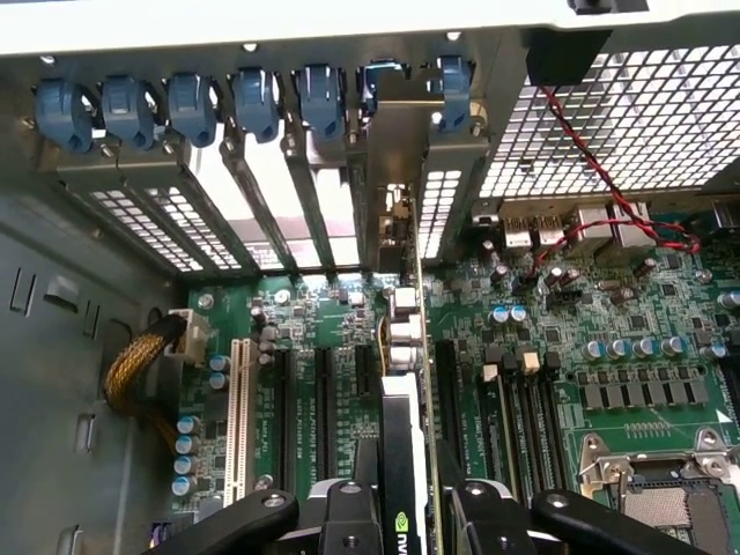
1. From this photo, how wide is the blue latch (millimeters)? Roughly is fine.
12 mm
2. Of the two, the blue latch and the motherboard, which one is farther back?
The motherboard
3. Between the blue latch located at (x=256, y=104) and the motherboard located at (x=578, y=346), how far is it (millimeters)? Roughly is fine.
192 mm
